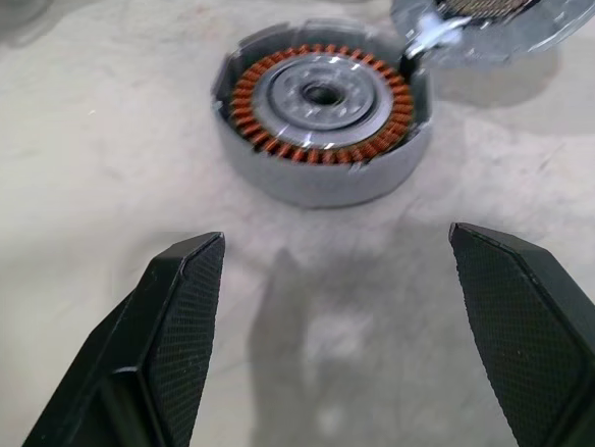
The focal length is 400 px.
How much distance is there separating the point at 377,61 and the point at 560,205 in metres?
0.084

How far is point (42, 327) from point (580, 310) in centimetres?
13.1

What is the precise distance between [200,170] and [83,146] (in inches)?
1.88

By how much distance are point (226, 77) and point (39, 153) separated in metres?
0.077

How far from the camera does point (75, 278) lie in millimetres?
125

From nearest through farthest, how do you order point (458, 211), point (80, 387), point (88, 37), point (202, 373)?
point (80, 387)
point (202, 373)
point (458, 211)
point (88, 37)

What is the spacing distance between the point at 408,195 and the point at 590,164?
0.239 feet

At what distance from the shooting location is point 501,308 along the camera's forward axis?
7.7 cm

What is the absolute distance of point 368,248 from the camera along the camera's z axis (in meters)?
0.130

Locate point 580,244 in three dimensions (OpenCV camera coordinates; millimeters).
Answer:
(93, 7, 129)

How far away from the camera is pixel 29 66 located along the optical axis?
0.577 feet

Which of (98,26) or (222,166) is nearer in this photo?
(222,166)

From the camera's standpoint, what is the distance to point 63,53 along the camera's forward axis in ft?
0.593

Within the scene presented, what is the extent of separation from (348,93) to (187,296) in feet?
0.316

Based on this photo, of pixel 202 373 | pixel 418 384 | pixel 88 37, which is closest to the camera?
pixel 202 373

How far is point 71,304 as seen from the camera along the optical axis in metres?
0.120

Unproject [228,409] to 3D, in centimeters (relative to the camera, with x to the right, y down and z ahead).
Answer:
(-1.8, 4.9, 10.5)

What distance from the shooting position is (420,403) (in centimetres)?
10.4

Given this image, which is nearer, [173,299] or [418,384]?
[173,299]

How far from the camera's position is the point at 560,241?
13.0 centimetres

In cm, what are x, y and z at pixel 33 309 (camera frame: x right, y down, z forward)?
(-7.8, 2.6, 11.9)

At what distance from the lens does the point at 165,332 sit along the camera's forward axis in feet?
0.210

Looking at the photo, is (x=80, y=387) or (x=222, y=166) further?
(x=222, y=166)
